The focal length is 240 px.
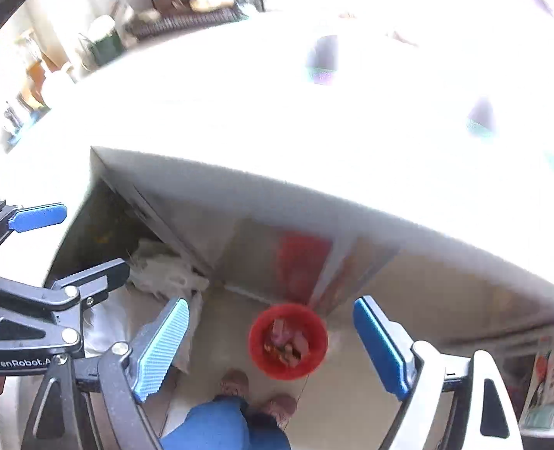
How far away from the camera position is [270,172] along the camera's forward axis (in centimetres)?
13.3

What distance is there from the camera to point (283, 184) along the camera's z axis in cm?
13.5

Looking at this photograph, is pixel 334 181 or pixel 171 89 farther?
pixel 171 89

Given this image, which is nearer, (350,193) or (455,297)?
(350,193)

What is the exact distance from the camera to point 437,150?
13.7cm

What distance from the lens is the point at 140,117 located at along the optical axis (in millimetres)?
176

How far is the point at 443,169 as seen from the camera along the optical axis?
129mm

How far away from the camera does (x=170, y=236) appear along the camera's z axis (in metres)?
0.424

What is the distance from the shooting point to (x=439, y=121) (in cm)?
15.1

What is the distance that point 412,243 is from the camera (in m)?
0.135

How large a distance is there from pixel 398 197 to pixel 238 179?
9.7cm

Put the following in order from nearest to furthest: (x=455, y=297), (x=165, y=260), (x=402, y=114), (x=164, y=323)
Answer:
(x=164, y=323) < (x=402, y=114) < (x=455, y=297) < (x=165, y=260)

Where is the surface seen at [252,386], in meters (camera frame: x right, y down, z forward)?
(-0.084, 0.558, 0.682)

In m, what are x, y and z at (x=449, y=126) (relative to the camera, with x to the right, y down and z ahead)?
(0.145, -0.084, 0.148)

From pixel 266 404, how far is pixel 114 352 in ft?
2.624

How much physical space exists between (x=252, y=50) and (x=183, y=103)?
0.412 ft

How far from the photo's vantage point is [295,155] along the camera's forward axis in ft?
0.449

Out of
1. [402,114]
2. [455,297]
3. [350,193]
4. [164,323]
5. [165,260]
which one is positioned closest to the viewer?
[164,323]

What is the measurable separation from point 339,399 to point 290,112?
869 mm

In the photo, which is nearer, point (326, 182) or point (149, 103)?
point (326, 182)

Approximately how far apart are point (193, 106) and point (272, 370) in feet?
2.187

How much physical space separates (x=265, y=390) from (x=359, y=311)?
78.5cm

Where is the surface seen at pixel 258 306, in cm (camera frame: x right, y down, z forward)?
(-6.4, 29.0, 80.9)
